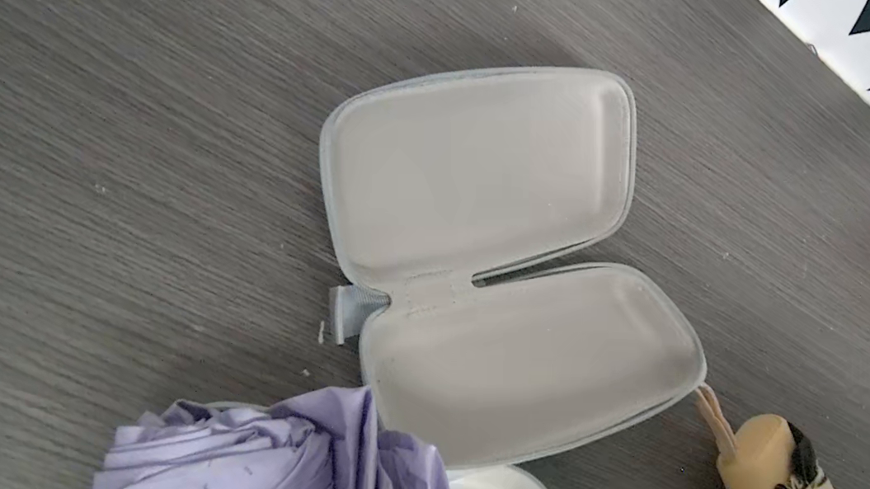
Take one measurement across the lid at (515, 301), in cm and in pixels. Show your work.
Real size ≈ 16.5 cm
Edges: (452, 74), (557, 451)
Apparent size = √((557 - 452)² + (451 - 74)²) = 391 px
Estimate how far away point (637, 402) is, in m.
0.252
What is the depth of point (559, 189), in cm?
29.5
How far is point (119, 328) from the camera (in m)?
0.214
